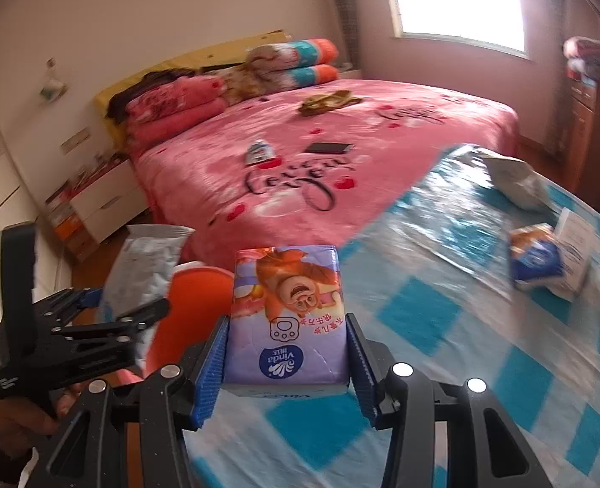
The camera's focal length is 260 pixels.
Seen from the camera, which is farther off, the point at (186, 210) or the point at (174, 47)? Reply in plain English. Between the point at (174, 47) and the point at (186, 210), the one that lies farther from the camera is the point at (174, 47).
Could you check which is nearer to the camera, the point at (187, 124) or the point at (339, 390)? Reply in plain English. Of the point at (187, 124) and the point at (339, 390), nearest the camera position is the point at (339, 390).
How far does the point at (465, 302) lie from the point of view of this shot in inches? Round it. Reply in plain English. Along the camera's viewing axis, the point at (465, 302) is 7 in out.
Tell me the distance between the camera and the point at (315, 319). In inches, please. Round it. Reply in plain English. Relative to the camera, the point at (315, 319) sits at a depth of 4 in.
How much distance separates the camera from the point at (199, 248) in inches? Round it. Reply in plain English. The distance between the lens and the point at (199, 248) is 26 in.
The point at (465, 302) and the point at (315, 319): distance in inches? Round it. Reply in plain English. The segment joining the point at (465, 302) and the point at (315, 319) has a length of 6 in.
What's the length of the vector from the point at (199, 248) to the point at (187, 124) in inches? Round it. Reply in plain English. The distance of the point at (199, 248) from the point at (187, 124) is about 46 in.
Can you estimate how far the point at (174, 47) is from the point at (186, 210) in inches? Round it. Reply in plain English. Straight-line distance, the point at (186, 210) to the point at (174, 47): 74 in.
